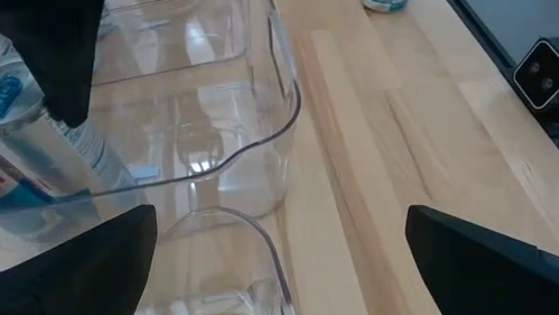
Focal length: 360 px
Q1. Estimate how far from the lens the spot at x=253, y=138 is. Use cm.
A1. about 32.2 cm

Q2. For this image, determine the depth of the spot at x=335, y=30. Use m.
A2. about 0.398 m

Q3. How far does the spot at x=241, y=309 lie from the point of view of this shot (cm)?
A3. about 24.2 cm

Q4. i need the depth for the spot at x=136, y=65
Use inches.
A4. about 15.2 in

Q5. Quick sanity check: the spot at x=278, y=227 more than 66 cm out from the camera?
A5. no

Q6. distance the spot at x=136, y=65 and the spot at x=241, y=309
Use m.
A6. about 0.282 m

